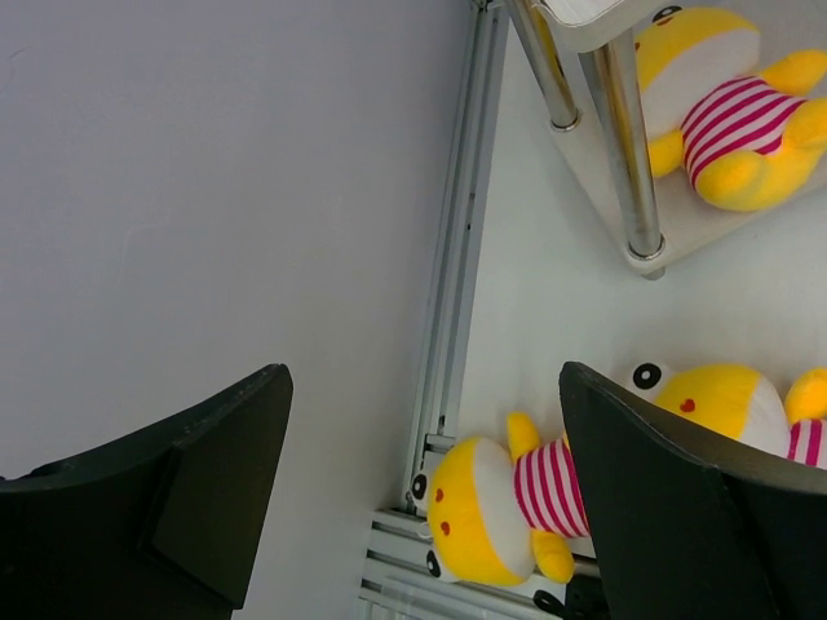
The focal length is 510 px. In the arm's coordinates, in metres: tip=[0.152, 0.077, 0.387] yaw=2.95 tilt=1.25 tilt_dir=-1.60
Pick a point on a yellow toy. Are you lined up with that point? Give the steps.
Yellow toy: at (504, 509)
Where the gripper would land, going straight down: (609, 453)
Gap right in the picture ≈ -0.080 m
Gap up in the picture ≈ -0.047 m
Picture right, in the arm's axes = (cos(yaw), sin(yaw)) = (cos(2.95), sin(2.95)) = (-0.982, 0.190)
Picture up, in the arm's axes = (-sin(yaw), cos(yaw)) = (-0.190, -0.982)
Move = gap right × picture right + gap up × picture up = -0.080 × (-0.982, 0.190) + (-0.047) × (-0.190, -0.982) = (0.087, 0.031) m
New position = tip + move = (0.152, 0.077) + (0.087, 0.031) = (0.239, 0.108) m
Distance to move = √(0.087² + 0.031²) = 0.092 m
Lined up (within 0.02 m)? 0.092 ≥ 0.02, so no
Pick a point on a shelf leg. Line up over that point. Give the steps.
Shelf leg: at (610, 67)
Where the gripper would land, going straight down: (609, 453)
Gap right in the picture ≈ 0.062 m
Gap up in the picture ≈ 0.152 m
Picture right, in the arm's axes = (cos(yaw), sin(yaw)) = (cos(2.95), sin(2.95)) = (-0.982, 0.190)
Picture up, in the arm's axes = (-sin(yaw), cos(yaw)) = (-0.190, -0.982)
Move = gap right × picture right + gap up × picture up = 0.062 × (-0.982, 0.190) + 0.152 × (-0.190, -0.982) = (-0.090, -0.137) m
New position = tip + move = (0.152, 0.077) + (-0.090, -0.137) = (0.062, -0.060) m
Distance to move = √((-0.090)² + (-0.137)²) = 0.164 m
Lined up before the move (within 0.02 m)? 0.164 ≥ 0.02, so no
